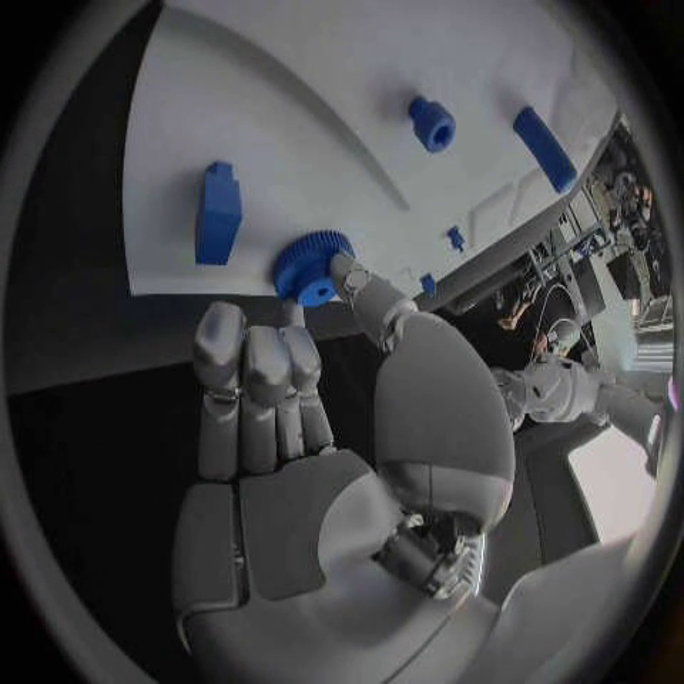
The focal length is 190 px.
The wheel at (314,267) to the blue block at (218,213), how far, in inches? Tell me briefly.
About 3.0 inches apart.
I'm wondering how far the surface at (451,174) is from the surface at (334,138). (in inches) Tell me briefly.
I'd say 3.2 inches.
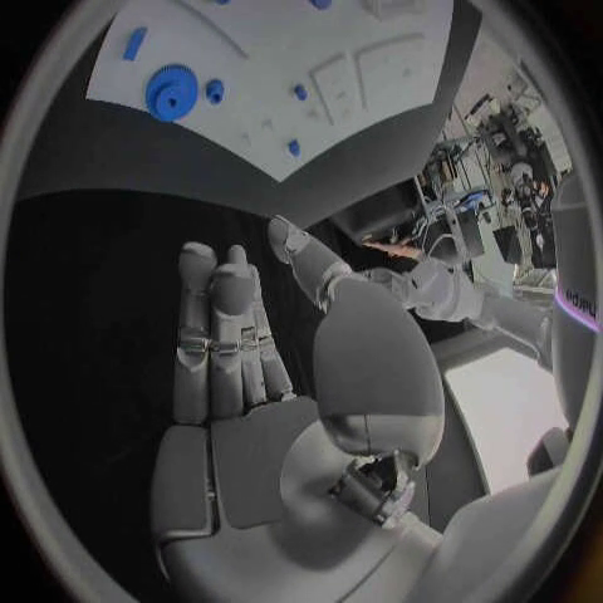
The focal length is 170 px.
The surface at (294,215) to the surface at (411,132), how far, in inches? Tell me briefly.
About 18.3 inches apart.
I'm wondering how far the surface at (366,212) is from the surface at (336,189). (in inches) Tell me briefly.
I'd say 44.5 inches.
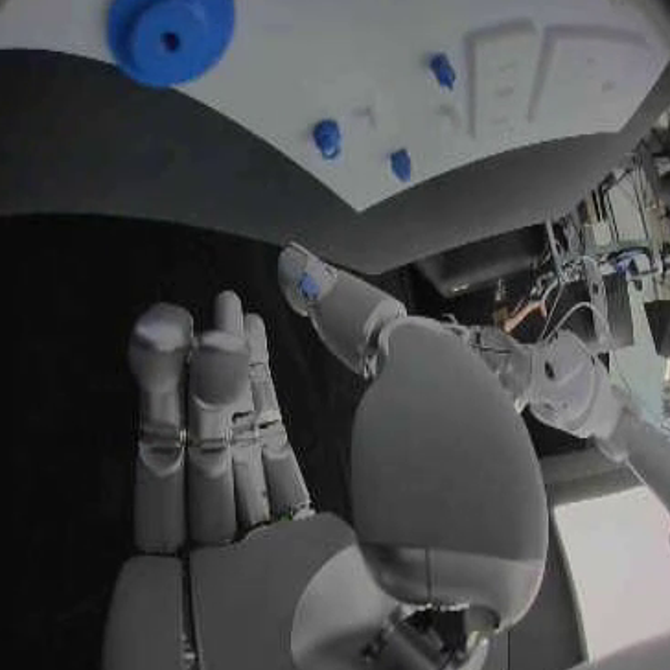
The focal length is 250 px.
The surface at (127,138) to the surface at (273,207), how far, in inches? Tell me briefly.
About 7.2 inches apart.
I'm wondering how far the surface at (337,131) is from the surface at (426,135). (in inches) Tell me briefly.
I'd say 3.8 inches.
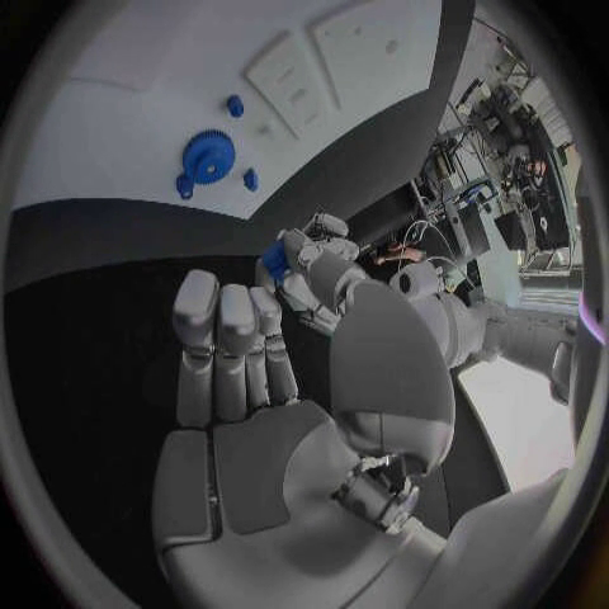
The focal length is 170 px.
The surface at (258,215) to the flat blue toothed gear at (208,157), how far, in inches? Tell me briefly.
About 8.1 inches apart.
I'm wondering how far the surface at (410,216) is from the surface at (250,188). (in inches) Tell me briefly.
I'd say 59.1 inches.
